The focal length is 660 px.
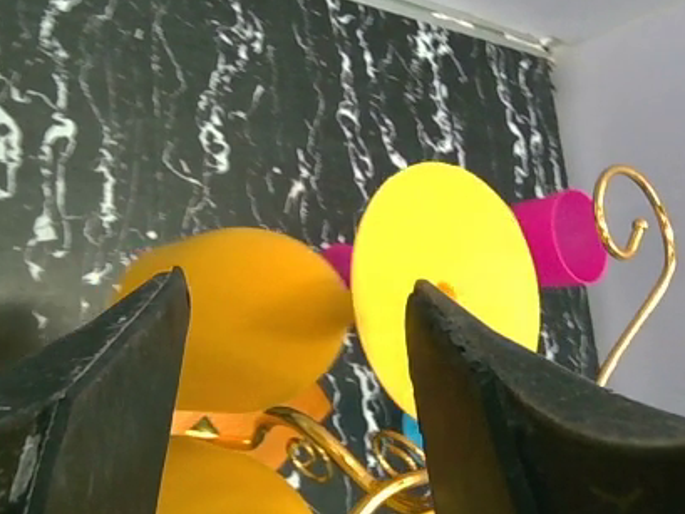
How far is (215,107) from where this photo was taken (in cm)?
54.7

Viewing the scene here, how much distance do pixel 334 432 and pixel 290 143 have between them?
258mm

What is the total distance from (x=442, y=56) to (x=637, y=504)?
0.757 meters

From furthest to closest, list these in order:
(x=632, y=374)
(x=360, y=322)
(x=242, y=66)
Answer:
1. (x=632, y=374)
2. (x=242, y=66)
3. (x=360, y=322)

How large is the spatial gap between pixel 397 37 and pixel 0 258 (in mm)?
476

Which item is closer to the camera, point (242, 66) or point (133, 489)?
point (133, 489)

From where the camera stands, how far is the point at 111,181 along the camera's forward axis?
47.8 cm

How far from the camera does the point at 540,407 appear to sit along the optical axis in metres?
0.077

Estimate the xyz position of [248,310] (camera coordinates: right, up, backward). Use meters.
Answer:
(-0.034, -0.019, -0.235)

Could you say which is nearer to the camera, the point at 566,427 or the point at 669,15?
the point at 566,427

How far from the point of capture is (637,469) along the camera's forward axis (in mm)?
49

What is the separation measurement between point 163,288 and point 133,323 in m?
0.022

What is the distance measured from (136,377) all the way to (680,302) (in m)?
0.852

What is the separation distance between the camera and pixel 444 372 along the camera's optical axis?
0.359 ft

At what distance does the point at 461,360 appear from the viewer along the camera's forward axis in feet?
0.320

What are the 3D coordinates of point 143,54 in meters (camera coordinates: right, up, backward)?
(-0.161, 0.164, -0.510)

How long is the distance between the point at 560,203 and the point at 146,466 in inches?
20.72

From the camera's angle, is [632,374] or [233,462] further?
[632,374]

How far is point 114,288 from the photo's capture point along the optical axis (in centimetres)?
46.8

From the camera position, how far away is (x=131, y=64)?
502 millimetres

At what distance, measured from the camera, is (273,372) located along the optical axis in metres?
0.242

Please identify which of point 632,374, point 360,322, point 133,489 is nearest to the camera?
point 133,489

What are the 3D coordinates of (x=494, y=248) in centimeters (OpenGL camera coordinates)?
(4.5, 0.3, -20.0)
